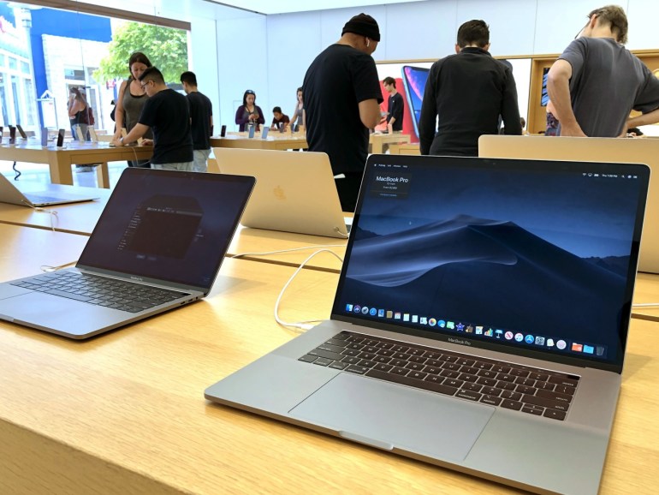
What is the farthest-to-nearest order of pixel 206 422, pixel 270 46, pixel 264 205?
pixel 270 46 > pixel 264 205 > pixel 206 422

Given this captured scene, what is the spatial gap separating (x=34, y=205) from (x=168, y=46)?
29.3 feet

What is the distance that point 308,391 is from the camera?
0.62 meters

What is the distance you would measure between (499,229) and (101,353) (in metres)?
0.56

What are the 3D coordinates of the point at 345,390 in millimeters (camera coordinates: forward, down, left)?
(618, 156, -17)

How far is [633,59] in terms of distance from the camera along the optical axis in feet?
7.48

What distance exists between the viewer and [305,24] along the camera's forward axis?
10000mm

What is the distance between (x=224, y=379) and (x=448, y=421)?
259 mm

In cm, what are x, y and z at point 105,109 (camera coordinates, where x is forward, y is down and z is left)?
(915, -223, 360)

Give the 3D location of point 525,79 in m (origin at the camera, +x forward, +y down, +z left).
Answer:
(8.44, -2.50, -2.92)

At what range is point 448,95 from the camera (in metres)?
2.48

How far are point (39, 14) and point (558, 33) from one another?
286 inches

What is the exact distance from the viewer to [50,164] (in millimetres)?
3945

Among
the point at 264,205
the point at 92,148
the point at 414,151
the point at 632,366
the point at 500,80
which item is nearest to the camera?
the point at 632,366

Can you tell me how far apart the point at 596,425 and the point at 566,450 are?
0.06 m

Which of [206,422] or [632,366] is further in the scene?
[632,366]

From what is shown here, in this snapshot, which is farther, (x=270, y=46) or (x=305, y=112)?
(x=270, y=46)

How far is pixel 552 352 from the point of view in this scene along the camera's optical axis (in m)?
0.67

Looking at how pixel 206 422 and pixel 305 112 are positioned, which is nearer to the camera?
pixel 206 422

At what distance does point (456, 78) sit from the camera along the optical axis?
8.04ft

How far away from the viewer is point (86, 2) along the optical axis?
8.20 meters

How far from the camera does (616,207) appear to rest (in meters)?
0.70

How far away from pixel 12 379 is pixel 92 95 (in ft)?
30.0
